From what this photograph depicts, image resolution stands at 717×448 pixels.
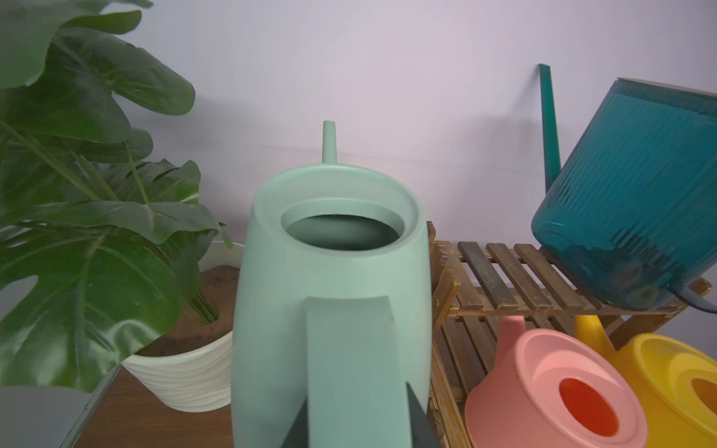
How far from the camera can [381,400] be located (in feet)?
0.209

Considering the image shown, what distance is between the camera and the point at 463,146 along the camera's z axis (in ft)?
1.449

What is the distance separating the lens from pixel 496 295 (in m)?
0.264

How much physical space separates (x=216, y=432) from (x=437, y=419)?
326 millimetres

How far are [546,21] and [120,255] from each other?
21.22 inches

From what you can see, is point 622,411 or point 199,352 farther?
point 199,352

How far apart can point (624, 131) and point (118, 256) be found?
1.447ft

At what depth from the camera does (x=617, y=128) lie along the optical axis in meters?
0.249

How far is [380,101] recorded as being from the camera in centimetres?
38.8

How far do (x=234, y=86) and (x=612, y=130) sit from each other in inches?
18.20

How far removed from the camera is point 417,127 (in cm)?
41.6

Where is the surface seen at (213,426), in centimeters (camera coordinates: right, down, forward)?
(-22.0, 26.2, 38.0)

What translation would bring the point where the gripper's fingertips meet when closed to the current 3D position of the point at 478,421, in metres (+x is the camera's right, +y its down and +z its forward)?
(0.126, 0.127, 0.168)

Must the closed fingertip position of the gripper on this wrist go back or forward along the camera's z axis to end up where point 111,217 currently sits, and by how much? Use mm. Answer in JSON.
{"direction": "forward", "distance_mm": 78}

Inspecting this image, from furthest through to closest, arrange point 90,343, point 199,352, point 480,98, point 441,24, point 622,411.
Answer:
point 480,98 → point 441,24 → point 199,352 → point 622,411 → point 90,343

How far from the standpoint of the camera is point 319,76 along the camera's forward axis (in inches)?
14.22

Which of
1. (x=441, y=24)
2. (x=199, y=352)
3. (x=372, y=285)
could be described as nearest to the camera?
(x=372, y=285)

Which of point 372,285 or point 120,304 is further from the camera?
point 120,304

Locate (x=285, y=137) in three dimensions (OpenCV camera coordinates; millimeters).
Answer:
(-120, -158, 410)

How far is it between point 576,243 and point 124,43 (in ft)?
1.631

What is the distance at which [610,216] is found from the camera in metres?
0.262

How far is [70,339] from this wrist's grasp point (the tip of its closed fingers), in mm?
170

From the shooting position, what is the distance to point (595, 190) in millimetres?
278

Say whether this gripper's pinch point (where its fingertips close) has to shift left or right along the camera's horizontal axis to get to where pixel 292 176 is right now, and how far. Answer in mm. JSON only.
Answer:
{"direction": "left", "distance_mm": 30}

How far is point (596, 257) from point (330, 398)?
343mm

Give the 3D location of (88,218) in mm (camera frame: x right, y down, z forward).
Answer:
(-181, -15, 168)

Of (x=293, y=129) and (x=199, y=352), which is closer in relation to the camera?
(x=199, y=352)
